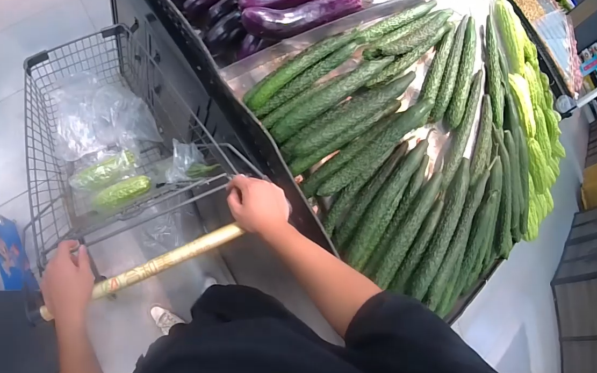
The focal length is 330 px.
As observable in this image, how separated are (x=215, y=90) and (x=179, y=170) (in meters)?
0.24

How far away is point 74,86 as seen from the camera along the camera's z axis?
0.85 metres

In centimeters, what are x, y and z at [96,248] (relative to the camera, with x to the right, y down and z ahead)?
(-82.4, 25.6, 115.8)

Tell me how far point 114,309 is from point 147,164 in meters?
0.62

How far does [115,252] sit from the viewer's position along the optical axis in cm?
120.0

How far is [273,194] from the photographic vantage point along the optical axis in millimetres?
555

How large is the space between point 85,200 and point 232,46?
649mm

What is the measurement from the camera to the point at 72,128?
862 mm

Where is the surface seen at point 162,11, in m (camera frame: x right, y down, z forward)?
(-0.320, -0.467, 0.721)

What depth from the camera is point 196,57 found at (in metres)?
0.71

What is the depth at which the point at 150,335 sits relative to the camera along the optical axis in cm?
109.4

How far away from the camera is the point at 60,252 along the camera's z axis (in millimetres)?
400

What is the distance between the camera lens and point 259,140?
2.302ft

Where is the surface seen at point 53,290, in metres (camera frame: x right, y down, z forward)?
(-0.347, 0.152, 0.363)

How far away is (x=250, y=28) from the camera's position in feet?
1.99
